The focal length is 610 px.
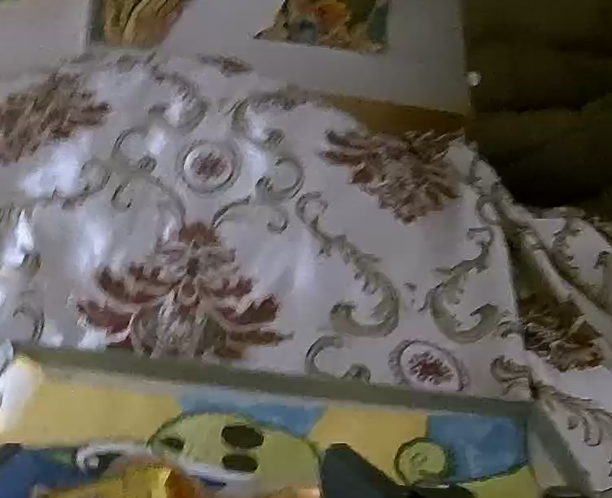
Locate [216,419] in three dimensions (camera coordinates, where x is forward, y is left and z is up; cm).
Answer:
(34.8, 5.2, -10.0)

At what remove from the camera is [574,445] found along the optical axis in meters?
0.337

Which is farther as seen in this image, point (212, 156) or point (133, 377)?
point (212, 156)

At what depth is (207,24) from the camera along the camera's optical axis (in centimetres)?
100.2

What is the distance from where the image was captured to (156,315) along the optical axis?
0.460 m

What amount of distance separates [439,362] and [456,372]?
1.6cm

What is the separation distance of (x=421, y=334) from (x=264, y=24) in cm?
71.7

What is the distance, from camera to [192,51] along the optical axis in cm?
100.9

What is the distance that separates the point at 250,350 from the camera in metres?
0.446

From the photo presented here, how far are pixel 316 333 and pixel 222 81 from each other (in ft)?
1.190

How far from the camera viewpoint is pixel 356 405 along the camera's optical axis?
37.0 centimetres

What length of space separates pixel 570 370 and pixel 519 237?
0.744 ft

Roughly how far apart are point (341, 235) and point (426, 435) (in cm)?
24.9

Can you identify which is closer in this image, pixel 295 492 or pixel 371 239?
pixel 295 492

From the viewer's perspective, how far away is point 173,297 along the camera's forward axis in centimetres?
47.7

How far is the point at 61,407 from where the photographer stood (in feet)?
1.098

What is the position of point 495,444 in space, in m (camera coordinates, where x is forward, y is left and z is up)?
(0.350, -0.121, -0.115)

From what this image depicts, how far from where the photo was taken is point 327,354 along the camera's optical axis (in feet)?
1.471

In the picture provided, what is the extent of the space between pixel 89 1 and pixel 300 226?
0.670m

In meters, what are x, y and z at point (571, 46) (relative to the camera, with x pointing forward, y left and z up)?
(0.690, -0.345, 0.255)

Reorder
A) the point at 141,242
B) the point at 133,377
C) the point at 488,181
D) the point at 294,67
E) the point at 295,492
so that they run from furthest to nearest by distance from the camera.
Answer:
the point at 294,67
the point at 488,181
the point at 141,242
the point at 133,377
the point at 295,492

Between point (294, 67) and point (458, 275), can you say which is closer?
point (458, 275)

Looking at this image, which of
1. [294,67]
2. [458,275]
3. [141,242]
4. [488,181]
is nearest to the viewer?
[141,242]
